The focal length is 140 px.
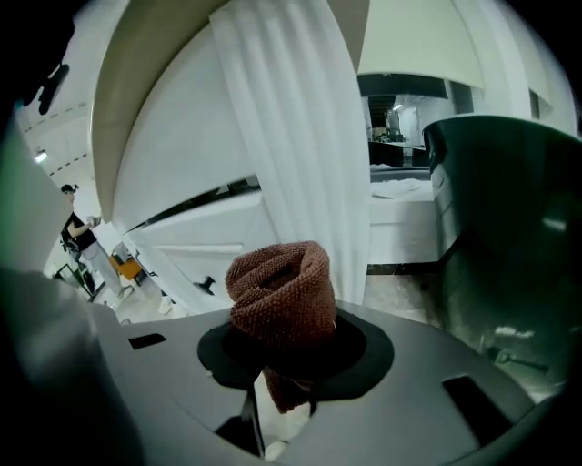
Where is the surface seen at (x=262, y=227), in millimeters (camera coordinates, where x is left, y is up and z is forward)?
(20, 2, 85)

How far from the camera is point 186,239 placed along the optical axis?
0.125 m

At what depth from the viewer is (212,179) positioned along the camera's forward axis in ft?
0.244

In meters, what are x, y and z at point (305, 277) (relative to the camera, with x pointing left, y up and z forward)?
(-0.005, -0.022, 0.062)

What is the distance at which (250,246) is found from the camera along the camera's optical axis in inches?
3.91

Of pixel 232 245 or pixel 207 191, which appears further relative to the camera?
pixel 232 245

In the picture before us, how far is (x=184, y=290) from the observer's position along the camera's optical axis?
0.873 ft

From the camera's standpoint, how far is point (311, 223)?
73 millimetres

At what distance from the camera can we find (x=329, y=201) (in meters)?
0.064

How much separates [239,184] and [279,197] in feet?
0.088

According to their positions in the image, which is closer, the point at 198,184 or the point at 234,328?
the point at 234,328

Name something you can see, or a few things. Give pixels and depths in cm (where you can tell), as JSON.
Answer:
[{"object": "fluted white post", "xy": [292, 136], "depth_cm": 5.1}, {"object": "dark green container", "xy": [509, 245]}, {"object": "cloth", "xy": [282, 292], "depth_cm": 5.9}]

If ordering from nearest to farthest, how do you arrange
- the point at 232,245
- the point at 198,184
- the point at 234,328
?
the point at 234,328 < the point at 198,184 < the point at 232,245

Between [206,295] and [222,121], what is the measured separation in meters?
0.271

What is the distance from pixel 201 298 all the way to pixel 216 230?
23.9 centimetres

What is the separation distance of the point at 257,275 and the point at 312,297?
0.033 m

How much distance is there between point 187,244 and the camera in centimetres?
13.0

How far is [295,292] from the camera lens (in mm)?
59
